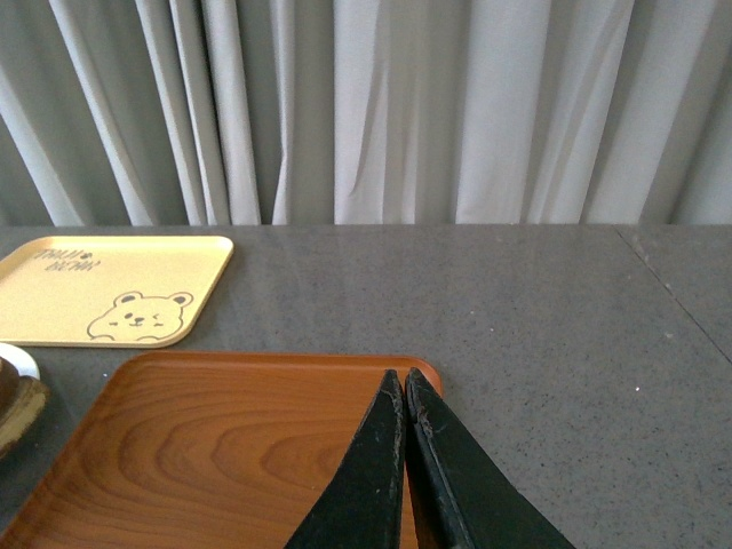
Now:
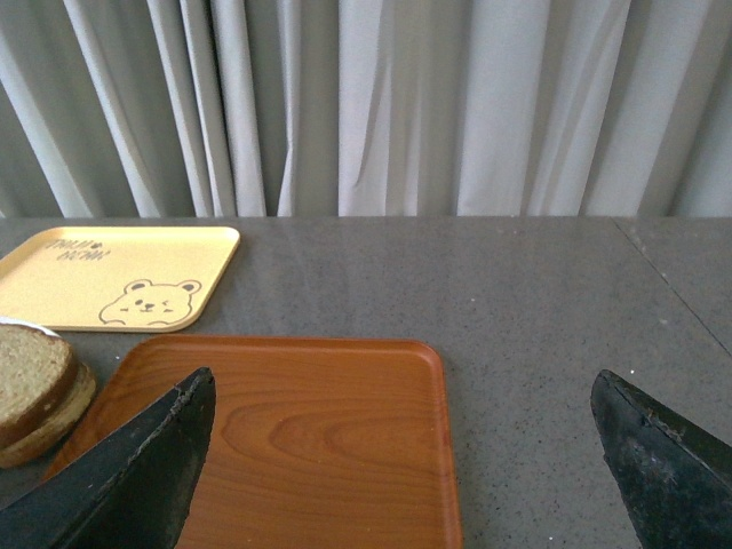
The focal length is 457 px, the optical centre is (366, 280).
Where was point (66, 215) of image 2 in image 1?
[57, 224]
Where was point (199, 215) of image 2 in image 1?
[192, 223]
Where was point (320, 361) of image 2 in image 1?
[315, 379]
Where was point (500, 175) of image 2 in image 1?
[499, 182]
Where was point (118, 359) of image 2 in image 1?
[105, 377]
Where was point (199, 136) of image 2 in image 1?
[191, 143]
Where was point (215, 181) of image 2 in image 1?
[208, 189]
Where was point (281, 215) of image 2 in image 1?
[276, 223]
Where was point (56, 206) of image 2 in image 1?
[46, 214]
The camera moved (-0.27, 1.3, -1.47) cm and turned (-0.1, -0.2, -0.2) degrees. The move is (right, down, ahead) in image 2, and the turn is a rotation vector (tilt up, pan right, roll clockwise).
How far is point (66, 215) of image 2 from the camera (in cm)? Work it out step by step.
In image 1: (57, 224)
Lens distortion: small
With the camera's turn undone = (57, 224) rotated by (0.1, 0.2, 0.2) degrees = (59, 222)
Disparity in x = 59 − 66 = -7 px, too small to triangulate
Depth ≈ 74.0 cm
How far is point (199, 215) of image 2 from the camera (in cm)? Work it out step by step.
In image 1: (192, 223)
Lens distortion: small
With the camera's turn undone = (192, 223) rotated by (0.1, 0.2, 0.2) degrees = (194, 222)
Disparity in y = 222 − 215 = 7 px, too small to triangulate
Depth ≈ 72.1 cm
